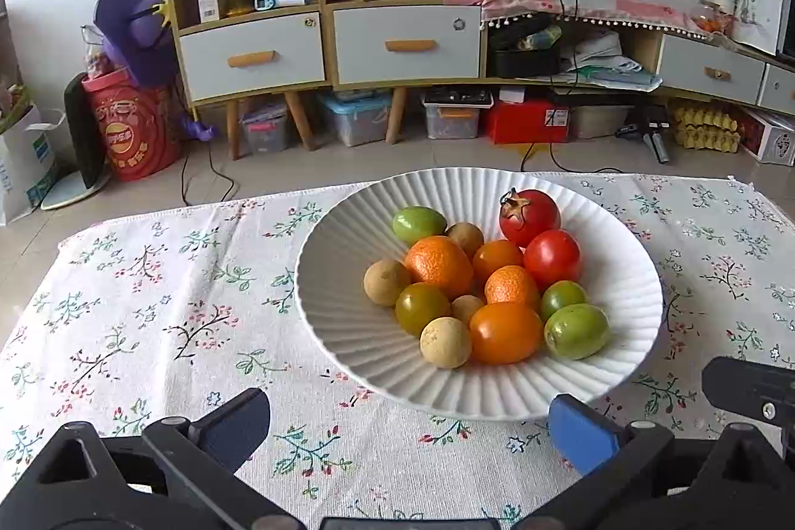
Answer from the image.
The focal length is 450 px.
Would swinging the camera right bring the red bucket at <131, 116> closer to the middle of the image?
no

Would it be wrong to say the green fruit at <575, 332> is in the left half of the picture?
yes

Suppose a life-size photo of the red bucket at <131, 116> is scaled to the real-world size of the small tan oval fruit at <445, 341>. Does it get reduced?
yes

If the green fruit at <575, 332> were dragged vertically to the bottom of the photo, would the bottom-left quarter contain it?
no

